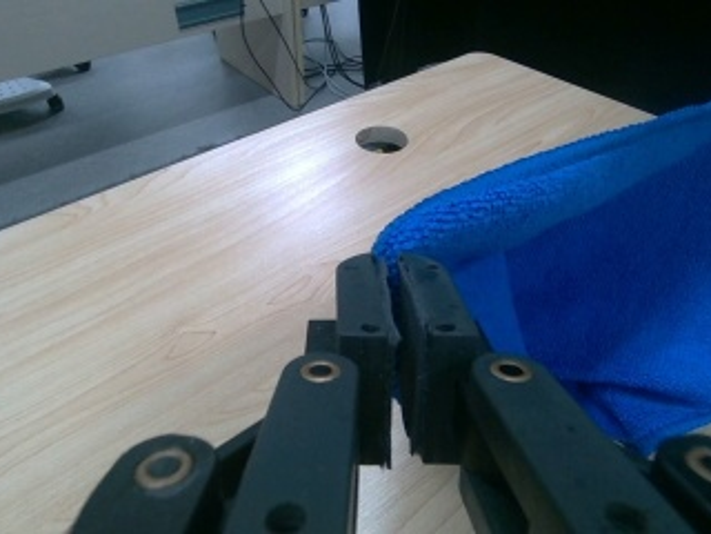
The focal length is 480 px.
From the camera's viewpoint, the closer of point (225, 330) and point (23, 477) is point (23, 477).
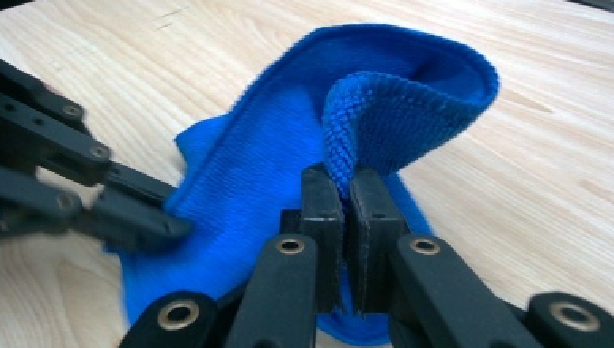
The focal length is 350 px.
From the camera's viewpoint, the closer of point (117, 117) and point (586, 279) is point (586, 279).
